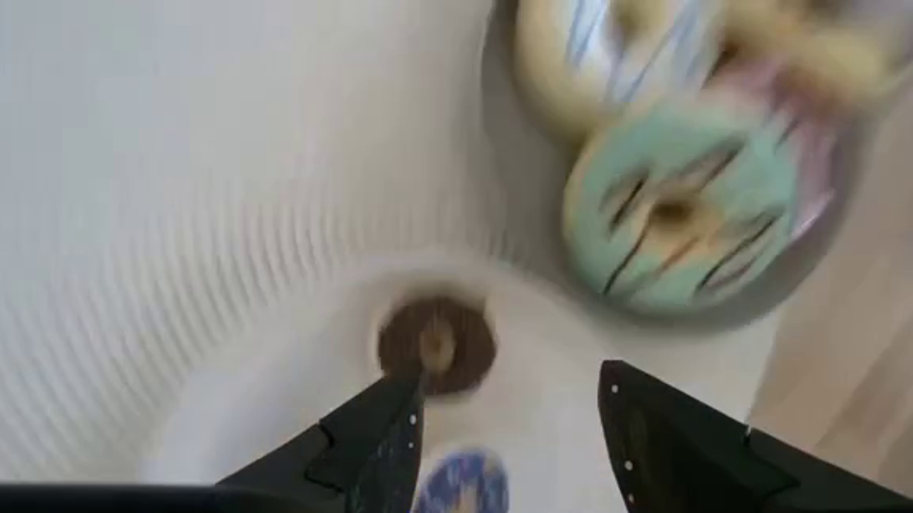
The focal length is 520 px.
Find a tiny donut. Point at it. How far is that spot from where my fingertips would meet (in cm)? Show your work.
Where the fingertips would meet: pixel (496, 381), depth ≈ 11.0 cm
Tiny donut: pixel (609, 53), depth ≈ 18.7 cm
Forward = object depth - fingertip depth = 18.7 - 11.0 = 7.7 cm
Right of the fingertips ≈ 4.8 cm
Down from the fingertips ≈ -10.6 cm
Straight-line distance = √(forward² + right² + down²) = √(7.7² + 4.8² + (-10.6)²) = 14.0 cm
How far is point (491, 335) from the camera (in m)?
0.207
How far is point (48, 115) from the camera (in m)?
0.160
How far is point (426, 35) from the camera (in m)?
0.195
